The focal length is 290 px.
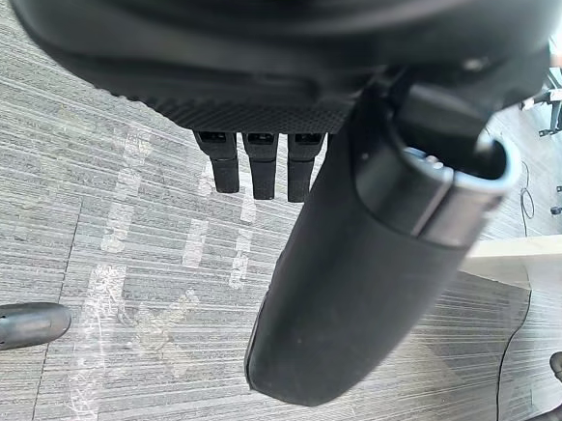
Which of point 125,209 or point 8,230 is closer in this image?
point 8,230

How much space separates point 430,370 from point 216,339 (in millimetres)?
877

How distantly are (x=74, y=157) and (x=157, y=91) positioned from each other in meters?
0.621

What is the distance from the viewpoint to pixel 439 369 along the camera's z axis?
1.106 meters

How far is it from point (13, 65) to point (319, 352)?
0.725 meters

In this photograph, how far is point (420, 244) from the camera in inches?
1.79

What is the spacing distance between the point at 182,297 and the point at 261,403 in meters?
0.329

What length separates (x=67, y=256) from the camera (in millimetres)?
521

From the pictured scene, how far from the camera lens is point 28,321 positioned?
46.4 centimetres

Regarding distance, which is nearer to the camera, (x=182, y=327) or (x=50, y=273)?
(x=50, y=273)

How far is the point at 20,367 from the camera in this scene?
18.44 inches

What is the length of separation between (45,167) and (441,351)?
1.380 metres

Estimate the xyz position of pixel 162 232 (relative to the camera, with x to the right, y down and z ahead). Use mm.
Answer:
(-256, 47, 628)

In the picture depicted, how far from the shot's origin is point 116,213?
0.579 meters

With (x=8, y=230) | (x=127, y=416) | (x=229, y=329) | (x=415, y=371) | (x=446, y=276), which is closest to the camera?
(x=446, y=276)

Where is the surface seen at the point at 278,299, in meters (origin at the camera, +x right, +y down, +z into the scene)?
(-0.001, 0.019, 0.061)

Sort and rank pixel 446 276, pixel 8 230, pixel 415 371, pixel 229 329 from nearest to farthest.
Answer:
pixel 446 276 → pixel 8 230 → pixel 229 329 → pixel 415 371

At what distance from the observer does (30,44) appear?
1.760ft

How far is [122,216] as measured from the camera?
58.5cm

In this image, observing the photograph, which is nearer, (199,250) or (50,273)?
(50,273)

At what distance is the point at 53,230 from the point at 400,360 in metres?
1.063

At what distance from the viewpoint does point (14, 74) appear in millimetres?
516

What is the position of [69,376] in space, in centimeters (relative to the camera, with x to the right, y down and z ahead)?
(-37.6, 29.4, 50.7)
